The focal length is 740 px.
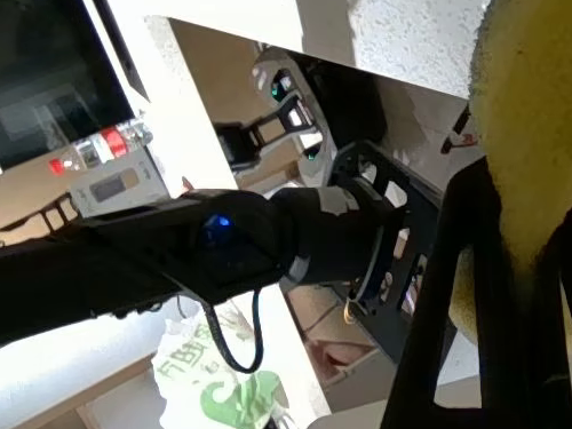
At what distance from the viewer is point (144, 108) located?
1.513 m

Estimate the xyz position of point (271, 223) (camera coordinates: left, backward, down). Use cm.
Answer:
(0.7, -59.2, 0.8)

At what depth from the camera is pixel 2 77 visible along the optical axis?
135.2 cm

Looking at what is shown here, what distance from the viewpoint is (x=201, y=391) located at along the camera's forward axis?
1.538 metres

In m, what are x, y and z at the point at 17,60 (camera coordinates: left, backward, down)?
(0.433, -1.350, -0.257)

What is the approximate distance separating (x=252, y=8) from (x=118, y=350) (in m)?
2.681

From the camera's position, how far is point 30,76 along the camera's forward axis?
1372mm

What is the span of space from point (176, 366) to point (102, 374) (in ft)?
5.772

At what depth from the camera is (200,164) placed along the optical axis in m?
1.388

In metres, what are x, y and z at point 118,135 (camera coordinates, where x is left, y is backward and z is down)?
(0.316, -1.556, -0.154)

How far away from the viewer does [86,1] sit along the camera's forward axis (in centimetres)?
134.9

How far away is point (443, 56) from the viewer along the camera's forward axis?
1.397 feet

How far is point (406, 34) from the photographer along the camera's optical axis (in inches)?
17.94

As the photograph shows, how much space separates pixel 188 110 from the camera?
1.303 metres

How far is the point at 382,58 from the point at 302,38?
0.433ft
